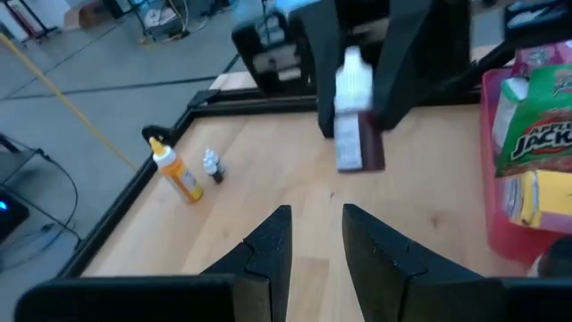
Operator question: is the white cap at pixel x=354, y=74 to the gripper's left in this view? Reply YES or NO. NO
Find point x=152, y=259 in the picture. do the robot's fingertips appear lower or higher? higher
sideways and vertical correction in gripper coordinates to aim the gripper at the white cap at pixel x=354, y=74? 1.4 cm to the right / 5.0 cm up
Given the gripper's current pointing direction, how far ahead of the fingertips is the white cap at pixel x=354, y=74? 1.5 cm
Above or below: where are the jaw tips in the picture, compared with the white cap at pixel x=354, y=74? below
